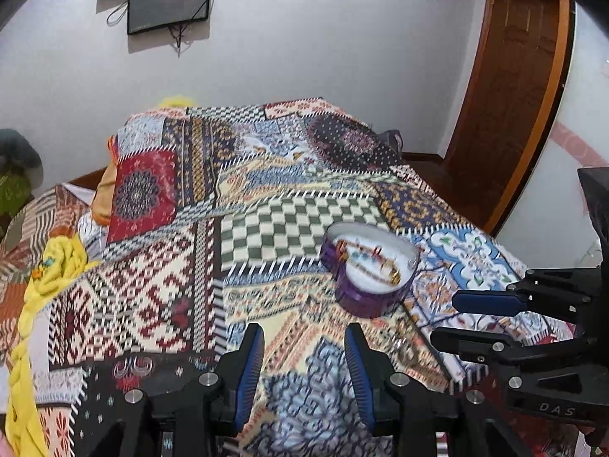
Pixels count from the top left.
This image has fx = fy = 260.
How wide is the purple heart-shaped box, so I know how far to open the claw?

93 millimetres.

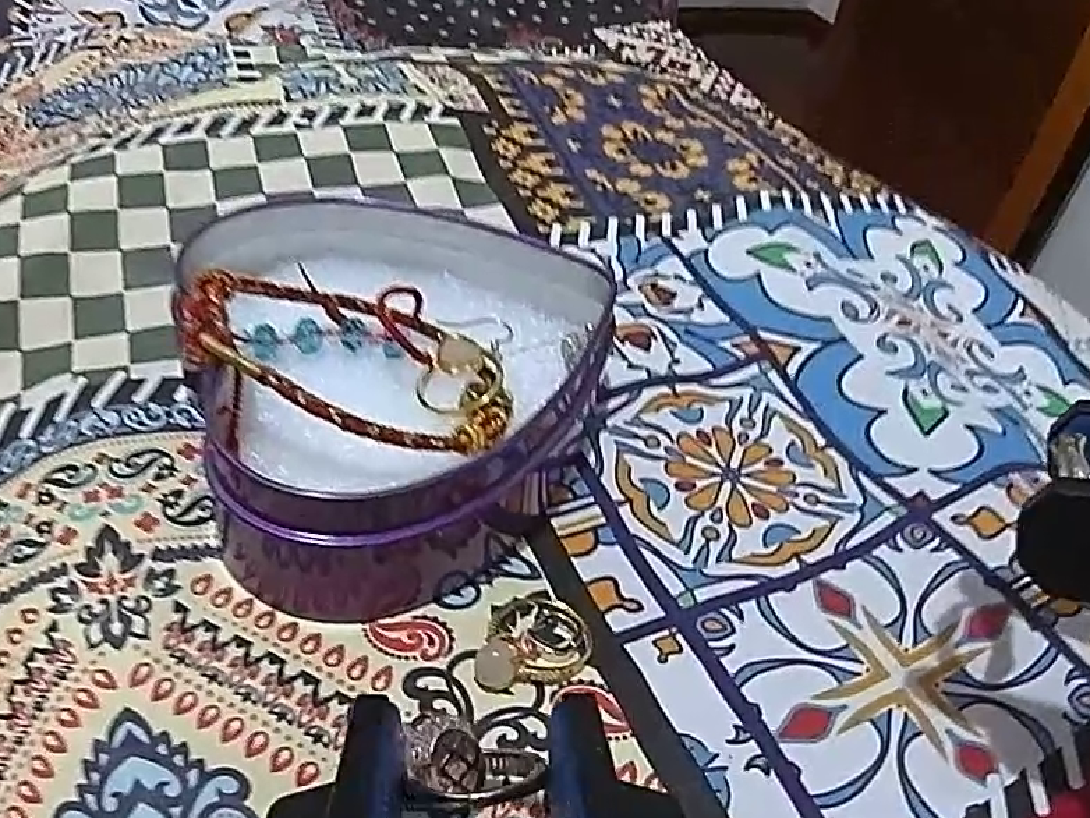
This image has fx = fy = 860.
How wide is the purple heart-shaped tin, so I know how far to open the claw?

76 millimetres.

